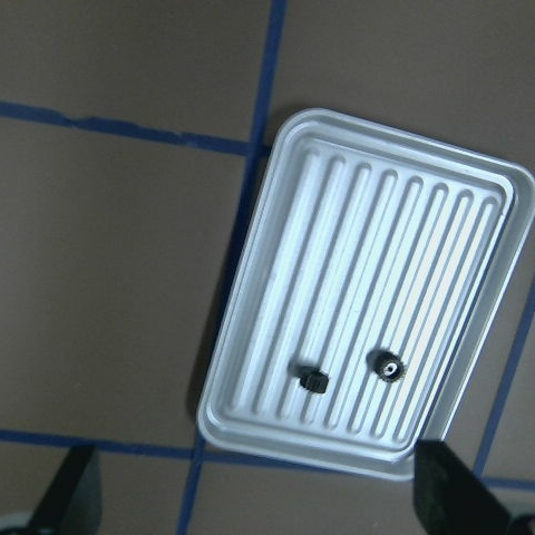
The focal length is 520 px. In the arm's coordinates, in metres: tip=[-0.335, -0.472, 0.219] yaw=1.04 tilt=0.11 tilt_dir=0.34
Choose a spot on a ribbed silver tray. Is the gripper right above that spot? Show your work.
Ribbed silver tray: pixel (387, 233)
Where the gripper would land: (207, 292)
Gap right in the picture ≈ 0.133 m
Gap up in the picture ≈ 0.040 m
Picture right, in the arm's axes = (cos(yaw), sin(yaw)) = (cos(1.04), sin(1.04)) = (0.506, 0.862)
Picture up, in the arm's axes = (-sin(yaw), cos(yaw)) = (-0.862, 0.506)
Move = gap right * picture right + gap up * picture up = 0.133 * (0.506, 0.862) + 0.040 * (-0.862, 0.506) = (0.033, 0.135) m
New position = tip + move = (-0.335, -0.472) + (0.033, 0.135) = (-0.302, -0.337) m
Distance to move = sqrt(0.033^2 + 0.135^2) = 0.139 m
Lined up (within 0.02 m)? 0.139 >= 0.02, so no
